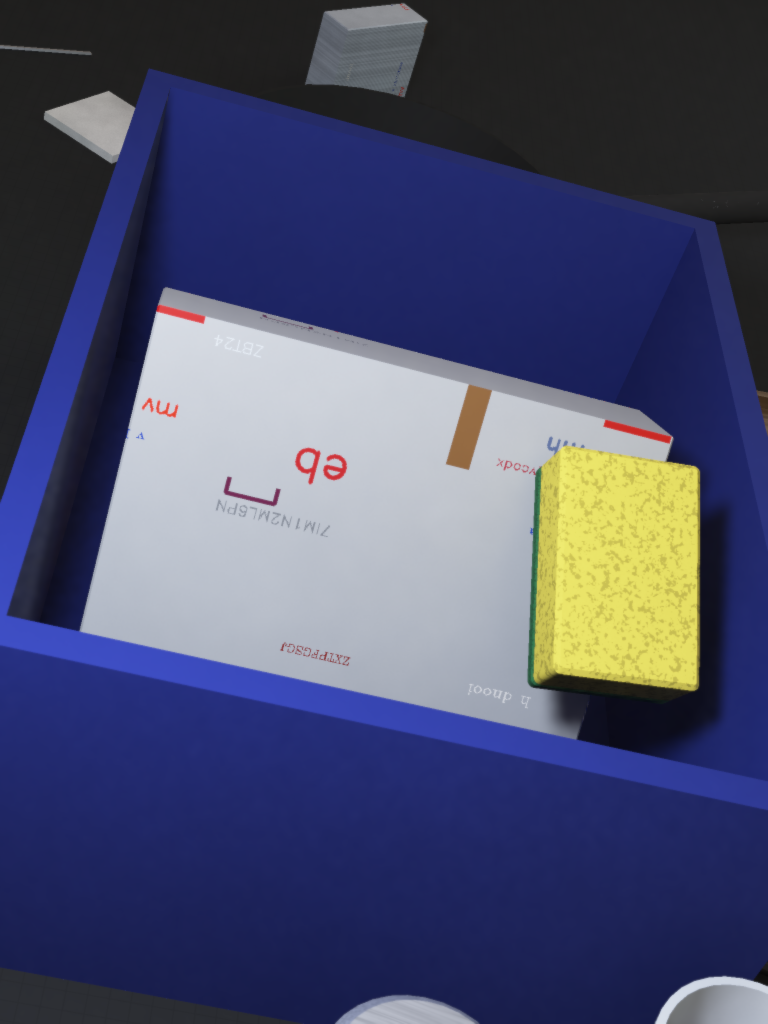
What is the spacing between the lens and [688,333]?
2.608 feet

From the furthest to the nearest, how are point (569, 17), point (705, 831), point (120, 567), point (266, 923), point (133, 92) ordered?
point (569, 17) > point (133, 92) > point (120, 567) > point (266, 923) > point (705, 831)

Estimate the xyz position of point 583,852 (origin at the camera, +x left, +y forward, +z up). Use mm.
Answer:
(-67, 542, -115)

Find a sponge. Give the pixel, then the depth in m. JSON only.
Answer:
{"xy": [615, 577], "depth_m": 0.602}

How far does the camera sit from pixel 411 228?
32.70 inches

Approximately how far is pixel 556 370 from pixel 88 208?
1.057 ft

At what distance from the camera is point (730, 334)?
753mm

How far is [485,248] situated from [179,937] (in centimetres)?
40.8

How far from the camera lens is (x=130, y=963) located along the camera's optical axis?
1.945 feet

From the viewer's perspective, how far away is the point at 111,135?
106.3cm

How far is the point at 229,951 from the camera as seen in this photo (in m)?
0.586

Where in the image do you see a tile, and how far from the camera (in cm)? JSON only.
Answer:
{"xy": [95, 123], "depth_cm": 106.9}

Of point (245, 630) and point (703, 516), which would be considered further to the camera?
point (703, 516)

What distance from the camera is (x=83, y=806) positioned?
0.536 meters

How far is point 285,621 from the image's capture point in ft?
2.125

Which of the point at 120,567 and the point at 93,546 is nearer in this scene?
the point at 120,567

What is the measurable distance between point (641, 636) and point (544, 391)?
0.124m

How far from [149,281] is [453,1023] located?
0.485 meters

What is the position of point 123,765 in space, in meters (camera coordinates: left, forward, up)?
(0.085, 0.522, -0.082)
